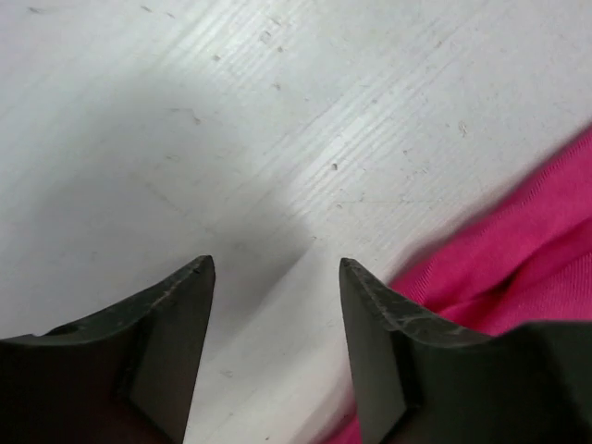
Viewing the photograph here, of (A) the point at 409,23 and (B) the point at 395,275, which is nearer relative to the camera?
(A) the point at 409,23

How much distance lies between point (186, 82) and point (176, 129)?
1.7cm

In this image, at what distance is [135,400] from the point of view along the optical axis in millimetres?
72

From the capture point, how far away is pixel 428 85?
0.164 meters

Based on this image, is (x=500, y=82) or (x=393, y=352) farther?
(x=500, y=82)

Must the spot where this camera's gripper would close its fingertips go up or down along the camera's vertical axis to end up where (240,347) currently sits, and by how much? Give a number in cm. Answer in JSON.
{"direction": "down", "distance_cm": 4.2}

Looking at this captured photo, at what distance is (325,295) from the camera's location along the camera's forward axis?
7.11 inches

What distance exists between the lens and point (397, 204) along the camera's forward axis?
17.8 cm

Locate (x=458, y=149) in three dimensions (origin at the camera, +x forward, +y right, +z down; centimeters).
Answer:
(17.8, 8.4, -3.8)

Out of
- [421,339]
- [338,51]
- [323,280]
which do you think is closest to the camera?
[421,339]

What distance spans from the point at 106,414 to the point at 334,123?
0.428 ft

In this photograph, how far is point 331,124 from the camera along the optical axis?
15.6cm

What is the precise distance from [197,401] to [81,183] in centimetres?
11.5

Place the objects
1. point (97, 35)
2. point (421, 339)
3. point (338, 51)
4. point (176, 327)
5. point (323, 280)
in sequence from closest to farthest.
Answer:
point (421, 339)
point (176, 327)
point (97, 35)
point (338, 51)
point (323, 280)

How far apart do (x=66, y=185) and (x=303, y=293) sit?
110 mm

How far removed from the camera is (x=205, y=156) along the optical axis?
0.144 m

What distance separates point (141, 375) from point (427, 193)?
15.3 centimetres

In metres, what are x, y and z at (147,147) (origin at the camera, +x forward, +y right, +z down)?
(0.137, -0.053, -0.029)

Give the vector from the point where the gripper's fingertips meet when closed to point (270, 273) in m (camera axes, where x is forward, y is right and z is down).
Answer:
(0.018, -0.003, 0.005)

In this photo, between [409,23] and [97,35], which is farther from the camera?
[409,23]

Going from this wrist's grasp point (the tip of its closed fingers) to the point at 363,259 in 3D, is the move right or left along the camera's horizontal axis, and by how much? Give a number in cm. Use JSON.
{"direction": "right", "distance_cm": 4.2}

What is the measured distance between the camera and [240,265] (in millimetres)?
162

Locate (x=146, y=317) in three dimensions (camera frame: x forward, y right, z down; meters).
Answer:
(0.084, -0.033, 0.021)

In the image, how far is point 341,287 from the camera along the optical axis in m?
0.133

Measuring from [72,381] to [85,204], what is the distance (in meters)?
0.099

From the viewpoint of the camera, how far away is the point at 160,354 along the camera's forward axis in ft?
0.280

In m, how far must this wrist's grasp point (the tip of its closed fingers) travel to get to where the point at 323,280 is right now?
0.037
